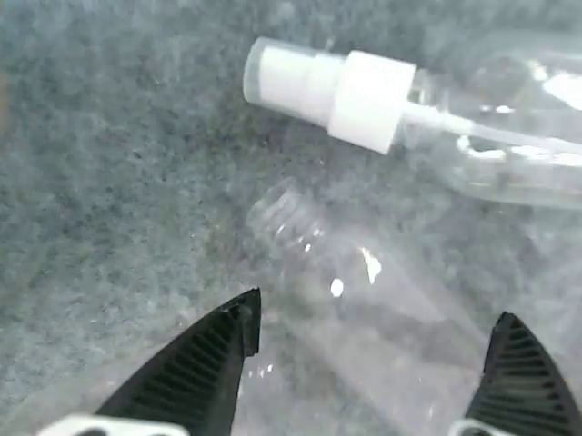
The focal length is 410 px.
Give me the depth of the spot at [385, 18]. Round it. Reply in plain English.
The spot at [385, 18] is at a depth of 12 centimeters.
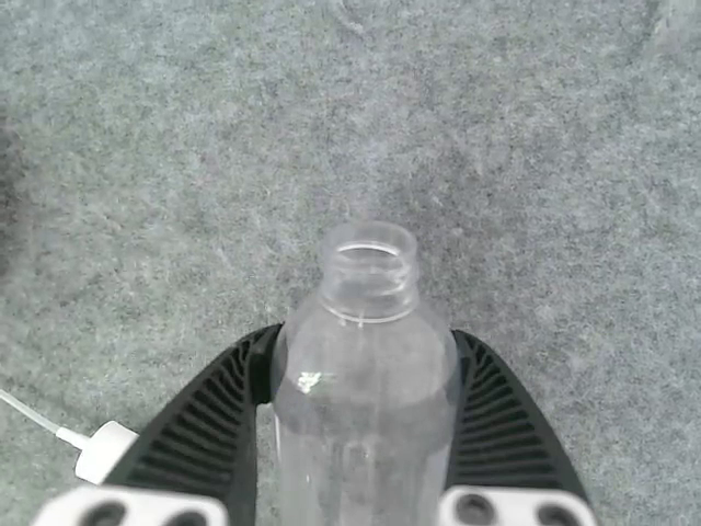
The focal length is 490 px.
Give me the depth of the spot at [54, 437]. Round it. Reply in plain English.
The spot at [54, 437] is at a depth of 21 centimeters.
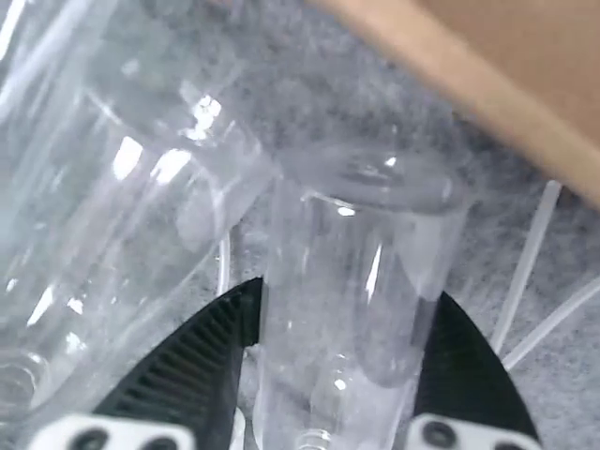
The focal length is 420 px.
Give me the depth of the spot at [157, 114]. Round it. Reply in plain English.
The spot at [157, 114] is at a depth of 11 centimeters.
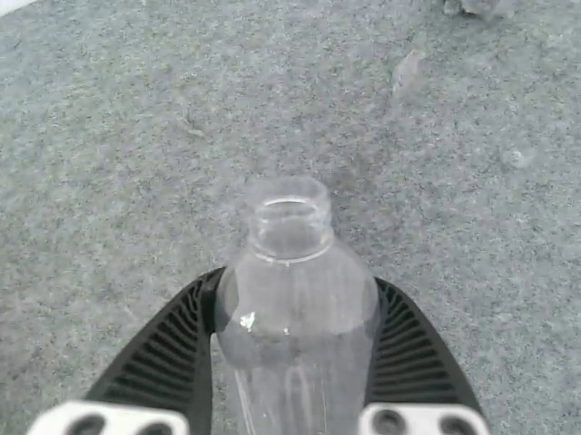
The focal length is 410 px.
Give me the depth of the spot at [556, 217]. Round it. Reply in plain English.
The spot at [556, 217] is at a depth of 28 centimeters.
